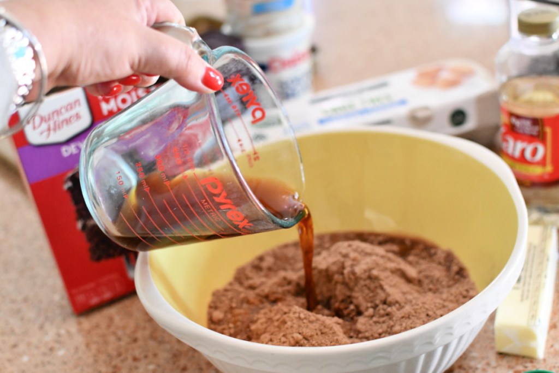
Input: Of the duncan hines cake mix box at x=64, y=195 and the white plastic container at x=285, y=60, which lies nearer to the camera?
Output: the duncan hines cake mix box
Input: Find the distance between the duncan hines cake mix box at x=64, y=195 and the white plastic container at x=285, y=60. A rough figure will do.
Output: 34 centimeters
